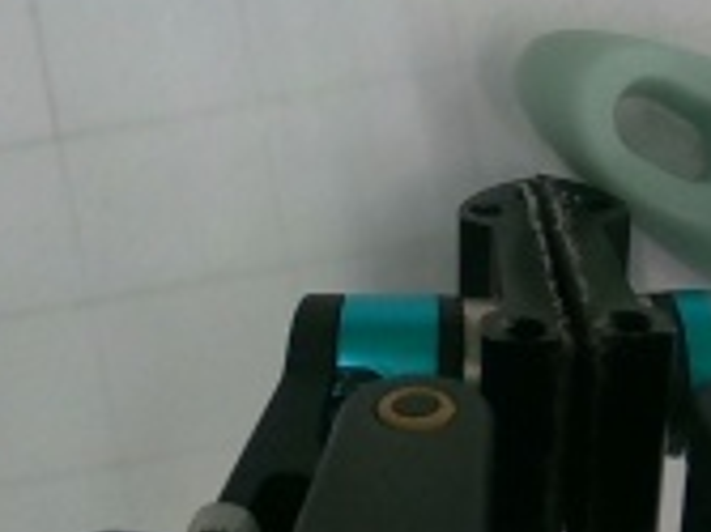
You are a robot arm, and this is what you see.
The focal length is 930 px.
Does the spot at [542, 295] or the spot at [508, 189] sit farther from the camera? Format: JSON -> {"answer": "spot at [508, 189]"}
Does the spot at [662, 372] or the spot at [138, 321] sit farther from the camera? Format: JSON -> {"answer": "spot at [138, 321]"}
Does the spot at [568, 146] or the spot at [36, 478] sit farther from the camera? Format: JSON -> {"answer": "spot at [36, 478]"}
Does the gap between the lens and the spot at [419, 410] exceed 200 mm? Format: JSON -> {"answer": false}
